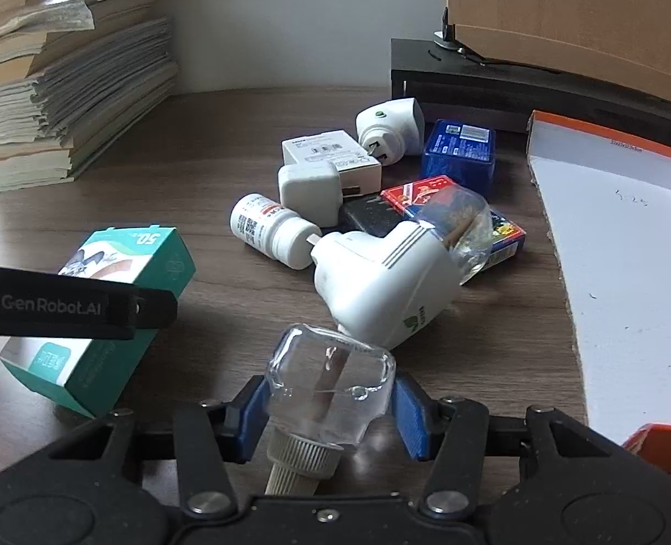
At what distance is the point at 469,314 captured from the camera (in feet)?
0.728

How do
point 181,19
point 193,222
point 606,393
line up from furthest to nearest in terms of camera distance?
point 181,19 → point 193,222 → point 606,393

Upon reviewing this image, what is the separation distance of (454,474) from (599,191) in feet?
1.190

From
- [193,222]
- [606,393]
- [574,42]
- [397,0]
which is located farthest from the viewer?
[397,0]

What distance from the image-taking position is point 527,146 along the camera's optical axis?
0.370m

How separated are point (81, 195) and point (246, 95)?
29.6cm

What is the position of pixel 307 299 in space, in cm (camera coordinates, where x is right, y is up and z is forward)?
(-1.6, -1.6, 23.6)

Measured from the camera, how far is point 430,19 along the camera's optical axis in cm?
48.4

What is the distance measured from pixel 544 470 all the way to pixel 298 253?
0.637ft

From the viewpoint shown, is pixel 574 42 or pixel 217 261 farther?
pixel 574 42

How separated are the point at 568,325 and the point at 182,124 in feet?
1.570

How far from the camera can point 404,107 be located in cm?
33.0

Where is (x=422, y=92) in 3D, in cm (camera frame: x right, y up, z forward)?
(8.5, 17.7, 36.6)

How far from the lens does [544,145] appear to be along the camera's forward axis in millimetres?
361

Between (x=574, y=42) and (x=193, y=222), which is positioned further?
(x=574, y=42)

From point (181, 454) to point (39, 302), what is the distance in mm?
65

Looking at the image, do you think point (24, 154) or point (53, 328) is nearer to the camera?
point (53, 328)

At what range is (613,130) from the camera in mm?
328

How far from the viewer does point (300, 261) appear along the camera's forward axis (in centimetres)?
24.2

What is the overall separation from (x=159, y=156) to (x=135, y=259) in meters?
0.273

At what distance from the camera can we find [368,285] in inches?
7.05

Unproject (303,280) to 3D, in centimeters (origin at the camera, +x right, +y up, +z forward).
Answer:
(-1.9, -0.5, 24.8)

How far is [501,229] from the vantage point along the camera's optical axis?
252 mm
